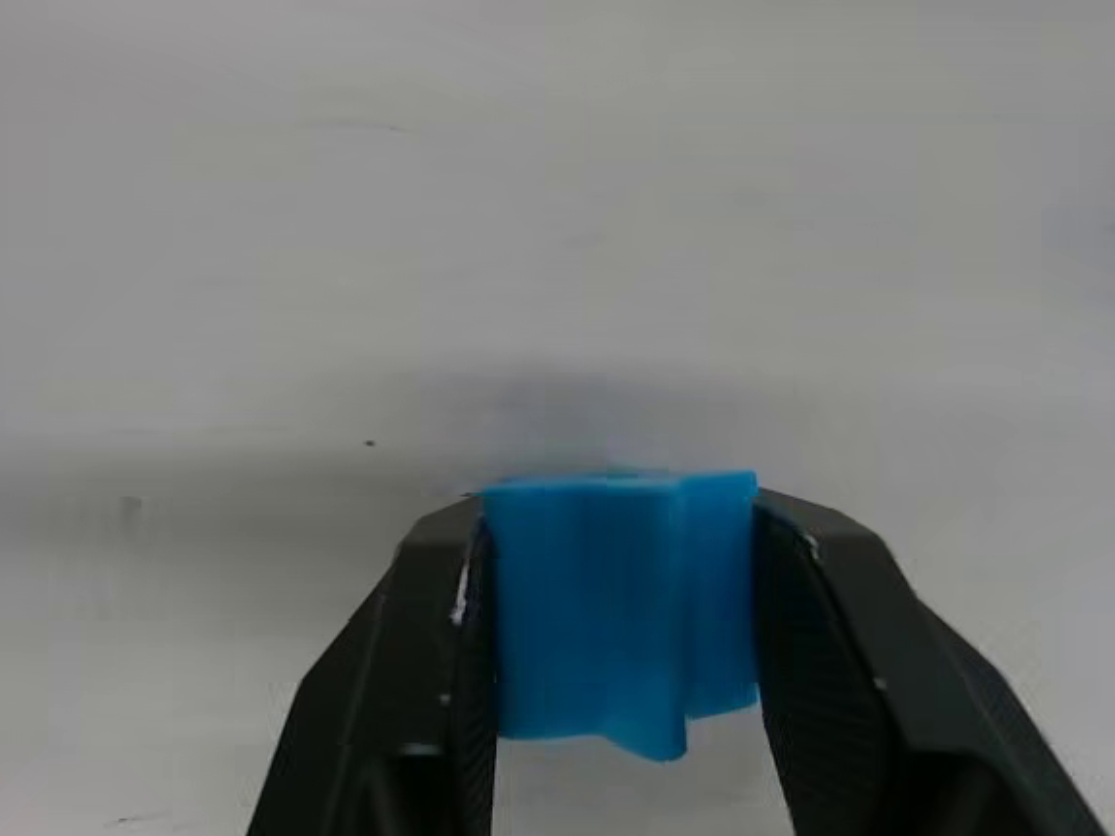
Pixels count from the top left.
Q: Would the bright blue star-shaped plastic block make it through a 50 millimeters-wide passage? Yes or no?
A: Yes.
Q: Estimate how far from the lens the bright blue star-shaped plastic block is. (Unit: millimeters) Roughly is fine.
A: Approximately 82 millimeters.
